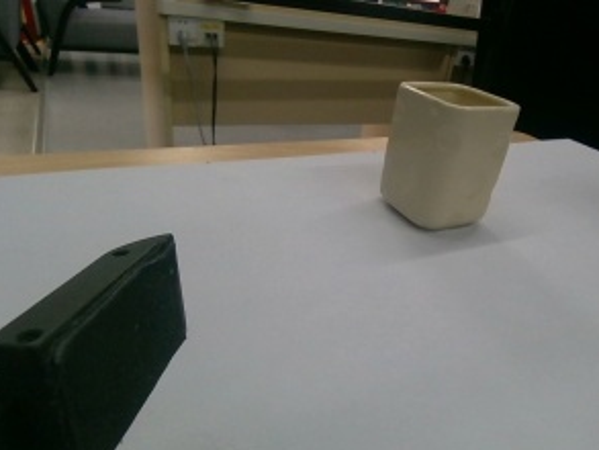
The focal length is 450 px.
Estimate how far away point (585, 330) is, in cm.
29.8
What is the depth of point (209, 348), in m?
0.236
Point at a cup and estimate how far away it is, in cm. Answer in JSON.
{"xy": [452, 121], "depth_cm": 33.0}
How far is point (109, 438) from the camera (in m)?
0.068
